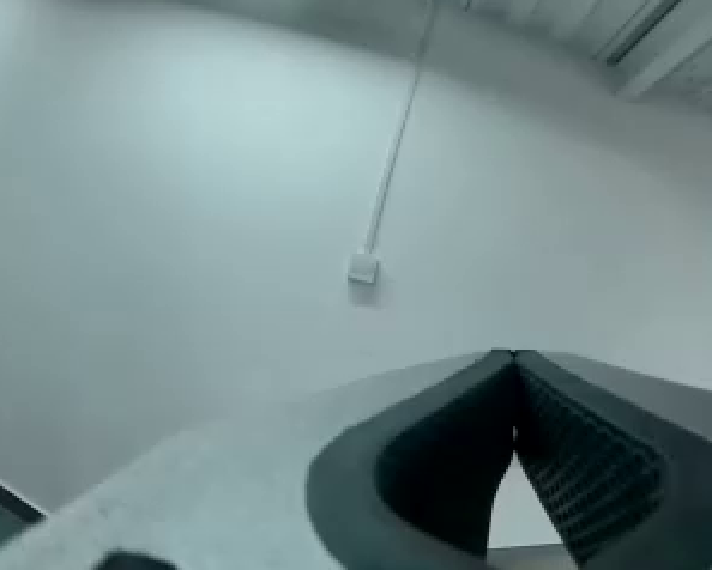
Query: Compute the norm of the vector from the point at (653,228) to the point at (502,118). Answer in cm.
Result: 88.8 cm
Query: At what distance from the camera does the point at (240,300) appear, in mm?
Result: 1327 mm
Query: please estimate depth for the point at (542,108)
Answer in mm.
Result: 1308 mm
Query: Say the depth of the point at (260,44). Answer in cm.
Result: 139.0 cm
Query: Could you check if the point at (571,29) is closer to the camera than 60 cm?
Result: Nope
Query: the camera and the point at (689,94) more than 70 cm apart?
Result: Yep
